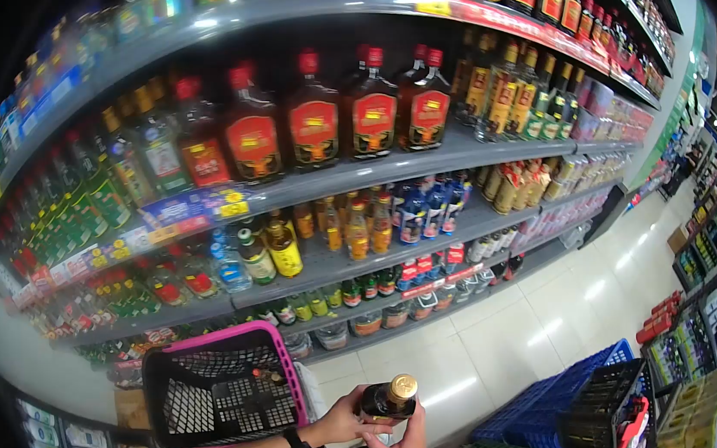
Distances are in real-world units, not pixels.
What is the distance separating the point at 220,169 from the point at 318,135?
0.611 ft

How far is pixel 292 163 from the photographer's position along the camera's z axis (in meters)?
0.470

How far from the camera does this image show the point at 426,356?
1.338 meters

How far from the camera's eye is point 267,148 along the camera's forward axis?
0.420m

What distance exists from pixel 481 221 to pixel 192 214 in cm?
90.6

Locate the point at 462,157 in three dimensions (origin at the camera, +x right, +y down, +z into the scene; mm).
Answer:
(244, -161, 581)

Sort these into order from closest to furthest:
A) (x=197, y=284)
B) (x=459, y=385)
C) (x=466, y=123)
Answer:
(x=197, y=284)
(x=466, y=123)
(x=459, y=385)

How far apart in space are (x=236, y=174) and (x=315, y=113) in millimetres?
174

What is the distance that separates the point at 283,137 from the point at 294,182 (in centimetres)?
9.3

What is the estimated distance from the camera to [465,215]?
36.57 inches

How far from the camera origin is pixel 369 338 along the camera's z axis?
126.2 centimetres

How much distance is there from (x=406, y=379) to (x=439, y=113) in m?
0.471

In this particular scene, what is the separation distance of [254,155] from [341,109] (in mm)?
169

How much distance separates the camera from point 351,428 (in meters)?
0.321

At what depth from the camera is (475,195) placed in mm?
975

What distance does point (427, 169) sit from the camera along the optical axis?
0.573 meters

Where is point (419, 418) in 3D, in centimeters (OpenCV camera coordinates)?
(9.0, 29.7, 31.7)

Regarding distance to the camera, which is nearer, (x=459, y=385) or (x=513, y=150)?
(x=513, y=150)

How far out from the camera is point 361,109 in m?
0.432

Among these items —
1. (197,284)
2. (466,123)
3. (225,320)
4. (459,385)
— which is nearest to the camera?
(197,284)

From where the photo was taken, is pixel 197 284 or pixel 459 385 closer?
pixel 197 284

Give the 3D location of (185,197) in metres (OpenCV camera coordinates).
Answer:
(-0.314, -0.051, 0.406)

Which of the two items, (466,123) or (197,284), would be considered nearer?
(197,284)
